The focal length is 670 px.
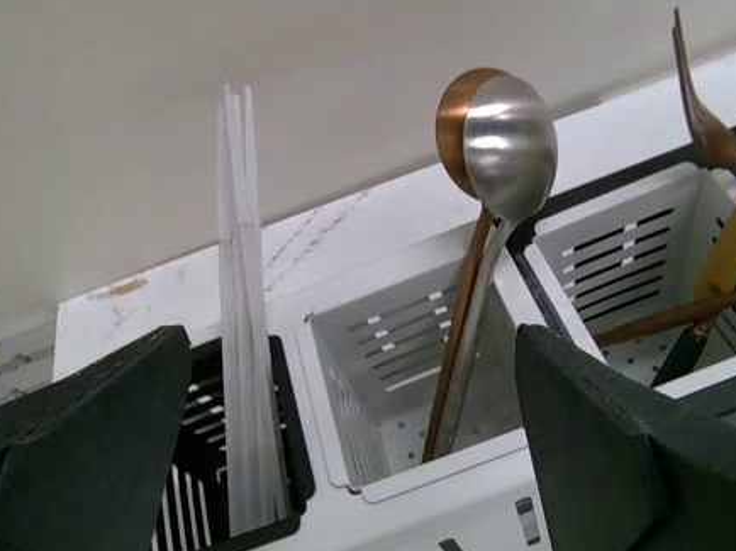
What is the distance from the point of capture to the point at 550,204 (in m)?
0.268

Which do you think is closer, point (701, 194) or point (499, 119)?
point (499, 119)

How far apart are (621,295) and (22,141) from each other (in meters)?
0.339

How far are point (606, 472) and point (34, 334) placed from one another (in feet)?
1.654

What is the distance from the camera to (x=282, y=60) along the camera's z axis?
38.3 centimetres

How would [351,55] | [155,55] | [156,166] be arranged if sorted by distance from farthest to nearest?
[156,166] > [351,55] > [155,55]

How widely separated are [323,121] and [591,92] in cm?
19.3

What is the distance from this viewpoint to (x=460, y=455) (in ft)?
0.728

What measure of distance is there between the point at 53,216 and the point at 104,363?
358 mm

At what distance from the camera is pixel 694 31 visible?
0.442 metres

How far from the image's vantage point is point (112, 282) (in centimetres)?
49.4

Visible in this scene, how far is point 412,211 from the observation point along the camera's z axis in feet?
1.496

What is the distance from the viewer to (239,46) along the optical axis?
36.9 centimetres

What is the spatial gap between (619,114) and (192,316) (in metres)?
0.325

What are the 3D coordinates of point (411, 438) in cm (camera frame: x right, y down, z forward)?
(2.2, 8.4, 34.3)

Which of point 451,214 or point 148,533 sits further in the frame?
point 451,214

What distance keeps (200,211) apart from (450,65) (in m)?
0.194

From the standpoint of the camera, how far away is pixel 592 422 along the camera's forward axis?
0.314ft

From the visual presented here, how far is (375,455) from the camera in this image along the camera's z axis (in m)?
0.307

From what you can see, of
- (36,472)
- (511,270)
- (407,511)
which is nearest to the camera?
(36,472)

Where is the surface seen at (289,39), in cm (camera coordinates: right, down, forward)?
(-4.4, -13.3, 37.3)

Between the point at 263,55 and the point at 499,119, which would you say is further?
the point at 263,55

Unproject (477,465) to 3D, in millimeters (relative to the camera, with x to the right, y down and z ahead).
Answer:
(36, 62, 219)
